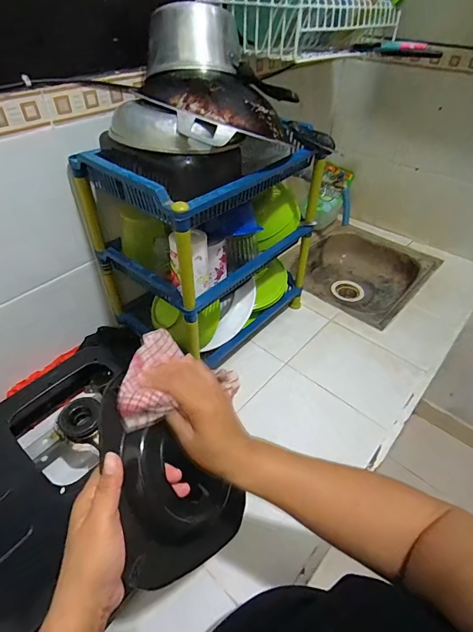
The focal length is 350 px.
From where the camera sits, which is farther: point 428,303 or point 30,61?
point 428,303

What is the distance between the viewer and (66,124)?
56.1 centimetres

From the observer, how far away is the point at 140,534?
0.342m

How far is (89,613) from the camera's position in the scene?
272mm

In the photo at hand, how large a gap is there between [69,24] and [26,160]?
20.3cm

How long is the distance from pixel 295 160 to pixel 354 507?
55.0 cm

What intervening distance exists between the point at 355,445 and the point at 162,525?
47.6 centimetres

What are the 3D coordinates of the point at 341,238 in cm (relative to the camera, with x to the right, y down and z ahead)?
(38.4, -28.3, 128.8)

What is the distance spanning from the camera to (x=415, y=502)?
1.106 feet

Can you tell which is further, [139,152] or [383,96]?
[383,96]

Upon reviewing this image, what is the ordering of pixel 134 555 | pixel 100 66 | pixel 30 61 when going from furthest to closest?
pixel 100 66, pixel 30 61, pixel 134 555

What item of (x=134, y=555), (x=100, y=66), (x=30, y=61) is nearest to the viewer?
(x=134, y=555)

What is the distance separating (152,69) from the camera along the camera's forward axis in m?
0.536

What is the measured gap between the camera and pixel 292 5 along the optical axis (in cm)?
54.2

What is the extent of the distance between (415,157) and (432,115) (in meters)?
0.208

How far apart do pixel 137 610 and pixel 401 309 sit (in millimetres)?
839

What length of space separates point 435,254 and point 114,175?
1077mm

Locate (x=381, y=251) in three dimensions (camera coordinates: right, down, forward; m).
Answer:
(0.514, -0.228, 1.251)

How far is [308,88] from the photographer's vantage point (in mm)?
976

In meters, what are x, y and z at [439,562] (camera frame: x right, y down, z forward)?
(0.163, 0.198, 0.285)

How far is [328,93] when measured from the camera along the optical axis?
1.047 metres

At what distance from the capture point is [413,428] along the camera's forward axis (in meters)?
1.824

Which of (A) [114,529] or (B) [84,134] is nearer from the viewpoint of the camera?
(A) [114,529]
